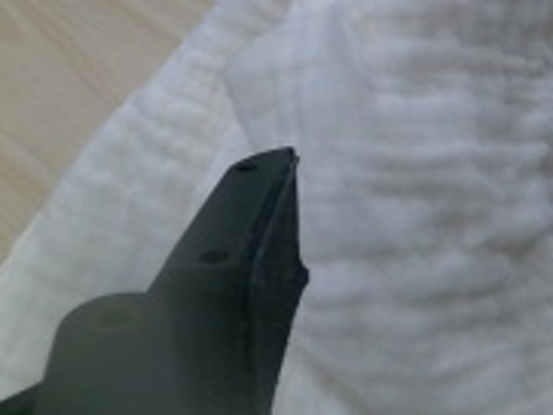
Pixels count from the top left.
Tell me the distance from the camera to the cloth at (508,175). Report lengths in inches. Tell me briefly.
About 6.4 inches from the camera.

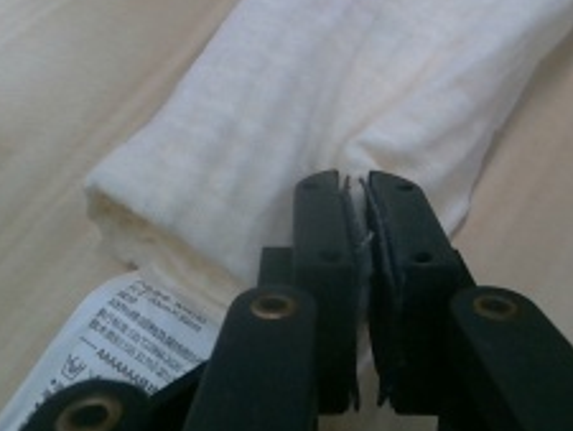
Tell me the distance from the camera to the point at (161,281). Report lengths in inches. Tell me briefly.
About 3.8 inches from the camera.

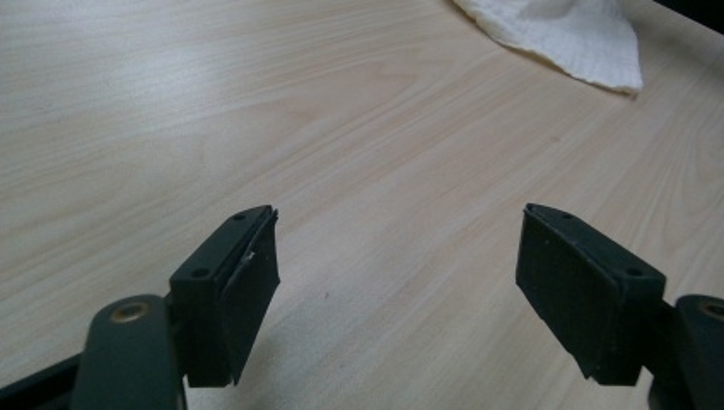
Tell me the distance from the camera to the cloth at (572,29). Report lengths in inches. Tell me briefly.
About 13.4 inches from the camera.

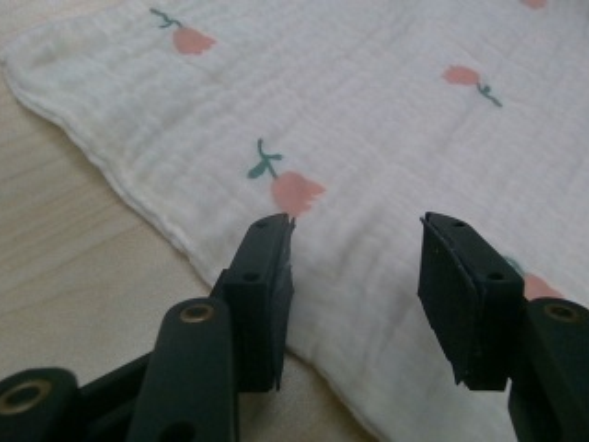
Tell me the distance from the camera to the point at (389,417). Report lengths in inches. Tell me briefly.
About 3.3 inches from the camera.

